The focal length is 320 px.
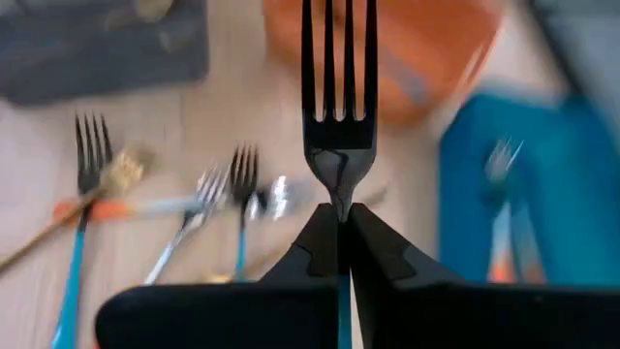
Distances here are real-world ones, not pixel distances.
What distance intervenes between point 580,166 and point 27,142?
0.472 metres

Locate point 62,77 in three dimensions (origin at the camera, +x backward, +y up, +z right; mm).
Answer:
(-259, 82, -204)

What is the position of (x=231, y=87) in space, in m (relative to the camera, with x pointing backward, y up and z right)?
(-0.304, 0.085, -0.075)

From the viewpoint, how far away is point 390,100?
0.268 m

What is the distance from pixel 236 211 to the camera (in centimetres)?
26.1

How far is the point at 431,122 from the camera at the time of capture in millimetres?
324

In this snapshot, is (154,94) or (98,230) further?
(154,94)

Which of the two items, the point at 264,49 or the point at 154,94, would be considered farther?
the point at 264,49

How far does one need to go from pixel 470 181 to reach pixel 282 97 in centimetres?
20.1

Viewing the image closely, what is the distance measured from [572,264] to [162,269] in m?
0.334

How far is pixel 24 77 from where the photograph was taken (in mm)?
253

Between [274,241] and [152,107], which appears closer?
[274,241]

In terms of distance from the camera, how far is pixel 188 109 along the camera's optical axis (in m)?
0.289

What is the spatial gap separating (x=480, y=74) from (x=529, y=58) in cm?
7.8

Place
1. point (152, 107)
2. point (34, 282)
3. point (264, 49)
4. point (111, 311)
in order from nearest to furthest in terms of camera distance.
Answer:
1. point (111, 311)
2. point (34, 282)
3. point (152, 107)
4. point (264, 49)

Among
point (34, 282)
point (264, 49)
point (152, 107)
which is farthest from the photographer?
point (264, 49)

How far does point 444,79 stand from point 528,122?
8.9 centimetres

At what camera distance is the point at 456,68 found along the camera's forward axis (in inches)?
11.87

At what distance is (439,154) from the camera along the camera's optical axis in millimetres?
311

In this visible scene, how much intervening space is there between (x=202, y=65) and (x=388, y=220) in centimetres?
22.5

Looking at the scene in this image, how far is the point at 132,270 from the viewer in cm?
23.3

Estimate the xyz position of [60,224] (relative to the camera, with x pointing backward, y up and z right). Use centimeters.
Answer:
(-23.7, -3.7, -18.9)

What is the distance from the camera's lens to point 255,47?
327mm
